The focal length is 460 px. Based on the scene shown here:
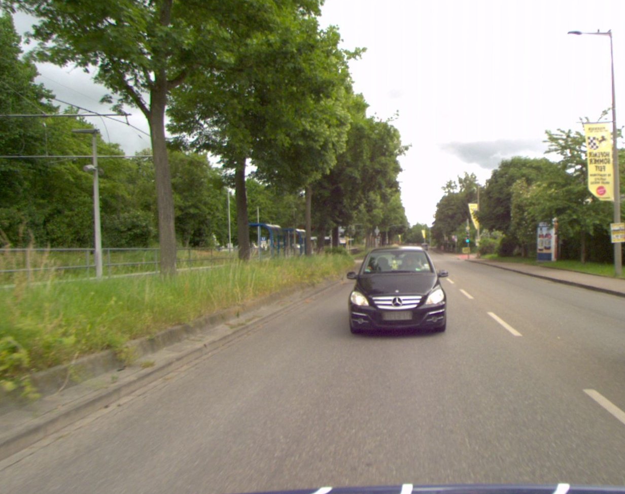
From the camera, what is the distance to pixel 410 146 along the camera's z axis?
28.6 m

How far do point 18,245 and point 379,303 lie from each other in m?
27.2

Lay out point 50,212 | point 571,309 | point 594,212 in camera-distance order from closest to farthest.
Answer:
point 571,309 → point 594,212 → point 50,212

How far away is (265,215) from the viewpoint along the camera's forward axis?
227 ft

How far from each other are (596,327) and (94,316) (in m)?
8.82

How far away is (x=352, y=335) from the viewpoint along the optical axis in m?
7.94

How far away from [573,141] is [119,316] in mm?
25558

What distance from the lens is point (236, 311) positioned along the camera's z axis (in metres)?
10.3

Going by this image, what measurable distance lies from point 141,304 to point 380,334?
3.80 metres

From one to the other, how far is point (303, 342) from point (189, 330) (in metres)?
1.91

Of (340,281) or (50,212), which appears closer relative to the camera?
(340,281)

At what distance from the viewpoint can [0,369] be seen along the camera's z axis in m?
4.81

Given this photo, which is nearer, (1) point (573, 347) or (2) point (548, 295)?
(1) point (573, 347)

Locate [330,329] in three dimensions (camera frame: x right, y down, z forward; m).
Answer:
(0.49, 1.73, 9.74)

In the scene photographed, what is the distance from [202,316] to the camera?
29.0 ft

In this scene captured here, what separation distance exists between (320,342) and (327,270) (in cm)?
1236

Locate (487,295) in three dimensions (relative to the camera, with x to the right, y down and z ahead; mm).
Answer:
(5901, 1622, 14514)

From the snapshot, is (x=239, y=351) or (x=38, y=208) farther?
(x=38, y=208)

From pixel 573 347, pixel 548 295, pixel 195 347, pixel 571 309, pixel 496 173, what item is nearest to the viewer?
pixel 573 347

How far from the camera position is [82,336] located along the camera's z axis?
21.1ft

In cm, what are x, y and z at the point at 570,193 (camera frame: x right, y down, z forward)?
(1608, -333, 2603)

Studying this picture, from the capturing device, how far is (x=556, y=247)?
3069 centimetres

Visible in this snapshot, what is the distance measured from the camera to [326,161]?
1675 centimetres
